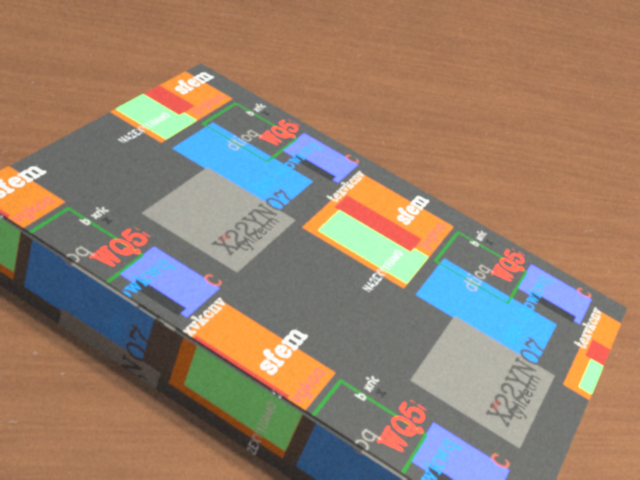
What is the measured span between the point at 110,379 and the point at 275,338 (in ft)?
0.173

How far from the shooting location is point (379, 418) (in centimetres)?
28.3

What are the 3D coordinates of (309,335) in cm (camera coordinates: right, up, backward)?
(-0.3, -3.0, -30.1)

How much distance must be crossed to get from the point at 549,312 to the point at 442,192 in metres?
0.107

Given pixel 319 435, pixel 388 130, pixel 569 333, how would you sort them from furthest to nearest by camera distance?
pixel 388 130
pixel 569 333
pixel 319 435

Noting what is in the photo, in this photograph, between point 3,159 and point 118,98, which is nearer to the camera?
point 3,159

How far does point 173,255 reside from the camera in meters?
0.310

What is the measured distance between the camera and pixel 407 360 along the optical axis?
306mm

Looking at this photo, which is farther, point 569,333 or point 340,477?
point 569,333

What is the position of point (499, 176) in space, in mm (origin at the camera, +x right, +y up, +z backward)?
(87, 31, -469)

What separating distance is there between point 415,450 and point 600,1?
526mm

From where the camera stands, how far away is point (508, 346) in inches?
12.89

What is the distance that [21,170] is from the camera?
31.8 cm

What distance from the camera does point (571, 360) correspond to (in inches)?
13.09

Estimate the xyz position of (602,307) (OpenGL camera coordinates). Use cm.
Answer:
(10.6, -2.5, -36.3)

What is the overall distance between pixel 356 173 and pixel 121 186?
9.7 cm

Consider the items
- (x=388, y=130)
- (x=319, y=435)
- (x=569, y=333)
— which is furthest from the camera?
(x=388, y=130)

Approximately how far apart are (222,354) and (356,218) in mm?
94

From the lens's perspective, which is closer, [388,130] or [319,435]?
[319,435]

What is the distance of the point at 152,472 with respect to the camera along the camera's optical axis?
0.278 meters

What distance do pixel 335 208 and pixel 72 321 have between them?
10.5 centimetres

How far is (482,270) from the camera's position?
0.357 m

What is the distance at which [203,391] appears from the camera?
29.2 cm
